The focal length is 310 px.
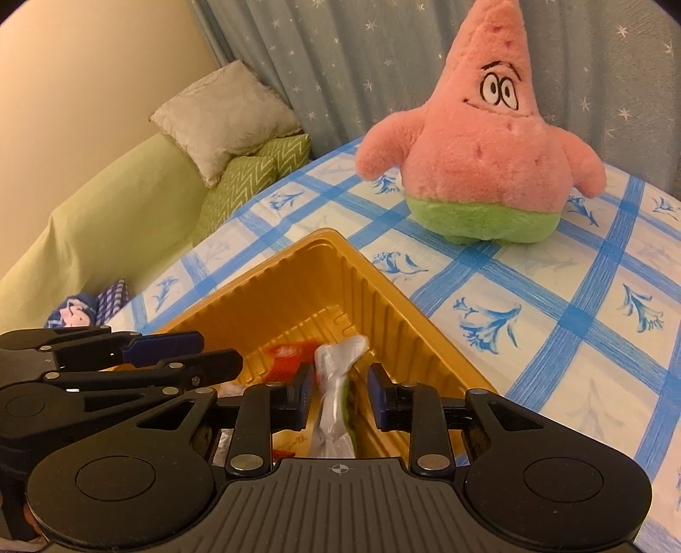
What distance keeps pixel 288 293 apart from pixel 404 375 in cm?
12.7

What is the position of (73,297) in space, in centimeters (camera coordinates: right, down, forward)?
(-95.3, 1.1, 84.5)

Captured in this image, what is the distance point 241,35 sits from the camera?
86.8 centimetres

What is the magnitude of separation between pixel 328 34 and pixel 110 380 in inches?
34.20

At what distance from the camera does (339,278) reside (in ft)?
0.895

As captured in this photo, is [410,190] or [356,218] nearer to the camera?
[410,190]

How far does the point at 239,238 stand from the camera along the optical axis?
0.438 metres

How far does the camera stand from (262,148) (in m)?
1.012

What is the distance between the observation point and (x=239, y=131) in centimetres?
94.5

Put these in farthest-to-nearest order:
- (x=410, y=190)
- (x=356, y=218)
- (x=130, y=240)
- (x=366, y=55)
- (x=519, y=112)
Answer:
(x=130, y=240)
(x=366, y=55)
(x=356, y=218)
(x=410, y=190)
(x=519, y=112)

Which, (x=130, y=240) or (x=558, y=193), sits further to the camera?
(x=130, y=240)

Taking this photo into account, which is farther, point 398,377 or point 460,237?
point 460,237

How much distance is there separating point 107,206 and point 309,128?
80.7 centimetres

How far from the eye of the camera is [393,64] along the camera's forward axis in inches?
22.85

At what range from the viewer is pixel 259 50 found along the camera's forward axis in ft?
2.903

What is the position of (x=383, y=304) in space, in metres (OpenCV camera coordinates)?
(0.029, 0.007, 0.213)

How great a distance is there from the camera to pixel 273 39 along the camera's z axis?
2.559ft

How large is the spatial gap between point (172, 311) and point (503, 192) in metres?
0.395

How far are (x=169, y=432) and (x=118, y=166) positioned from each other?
1.300 meters

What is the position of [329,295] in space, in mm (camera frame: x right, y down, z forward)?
(-10, 0, 296)

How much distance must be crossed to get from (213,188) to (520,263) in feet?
3.264

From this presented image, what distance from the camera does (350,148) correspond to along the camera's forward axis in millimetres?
542

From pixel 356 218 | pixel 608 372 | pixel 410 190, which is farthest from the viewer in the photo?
pixel 356 218
